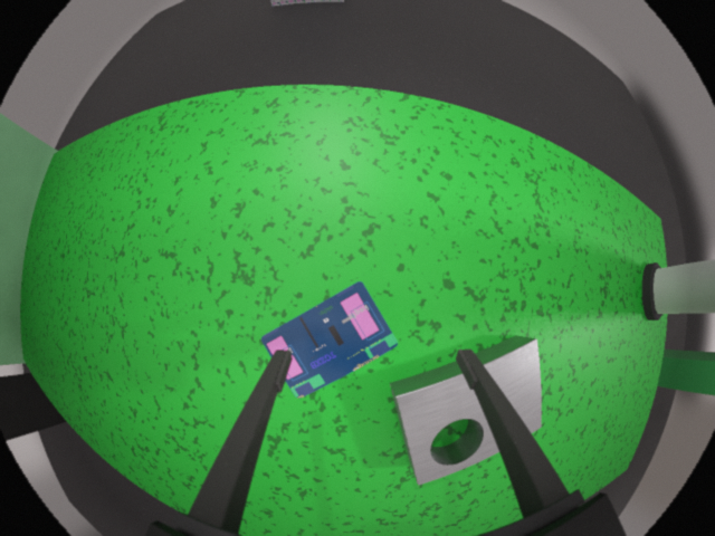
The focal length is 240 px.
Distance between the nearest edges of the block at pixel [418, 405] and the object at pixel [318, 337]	2.2 cm
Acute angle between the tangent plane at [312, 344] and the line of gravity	90 deg
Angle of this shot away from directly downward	8 deg
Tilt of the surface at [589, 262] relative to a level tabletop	0 deg
